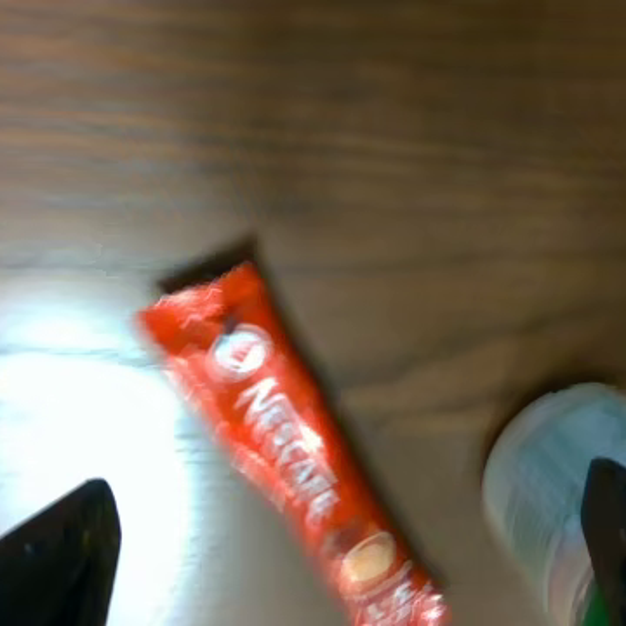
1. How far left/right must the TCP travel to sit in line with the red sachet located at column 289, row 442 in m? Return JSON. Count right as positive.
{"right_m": -0.014}
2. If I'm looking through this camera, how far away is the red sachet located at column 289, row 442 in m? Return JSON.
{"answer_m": 0.169}
